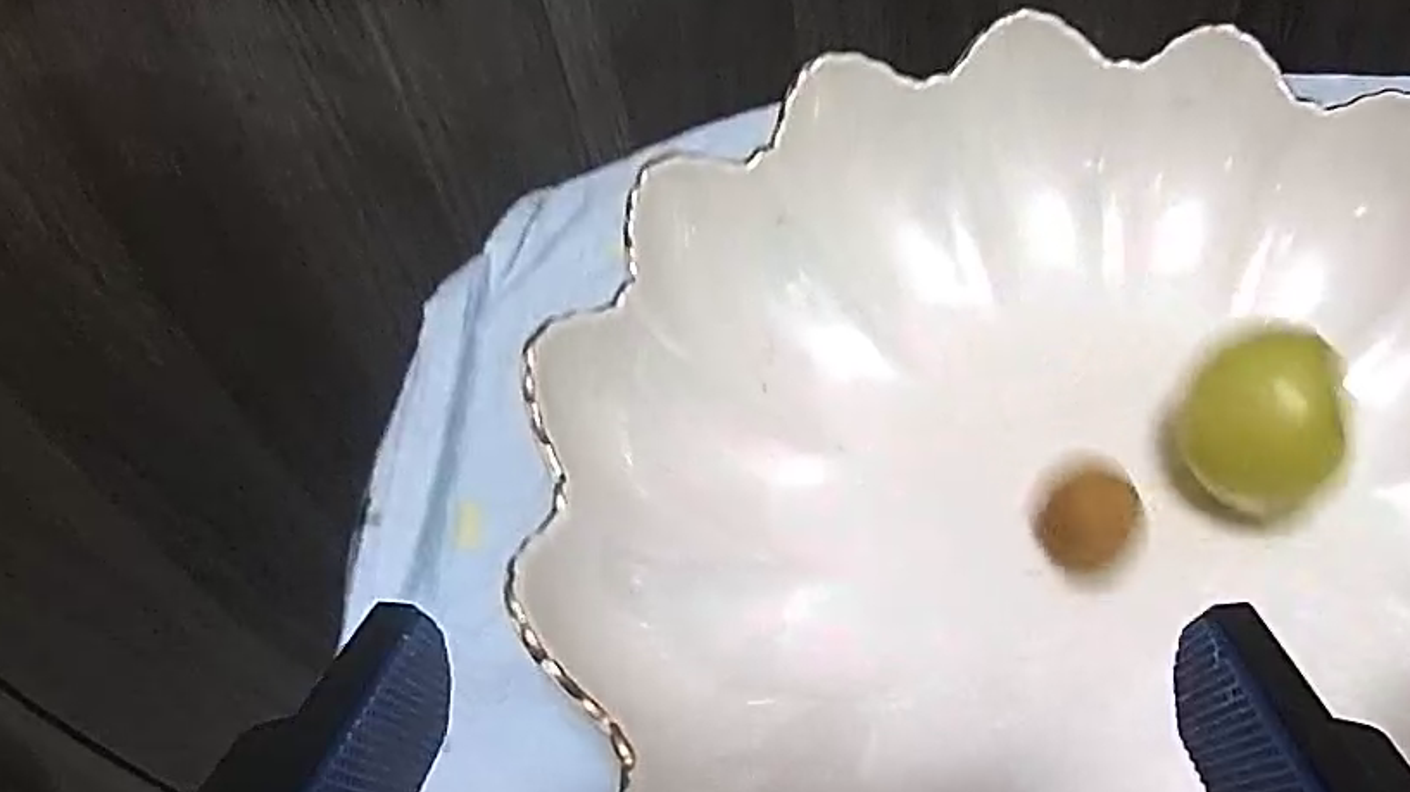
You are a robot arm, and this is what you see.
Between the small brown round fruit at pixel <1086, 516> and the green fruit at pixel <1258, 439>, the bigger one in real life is the green fruit.
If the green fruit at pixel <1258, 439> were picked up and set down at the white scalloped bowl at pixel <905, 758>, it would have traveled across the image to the left.
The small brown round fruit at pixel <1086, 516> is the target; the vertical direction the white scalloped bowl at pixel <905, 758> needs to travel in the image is up.
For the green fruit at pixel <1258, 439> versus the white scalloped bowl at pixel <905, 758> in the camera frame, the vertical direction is up.
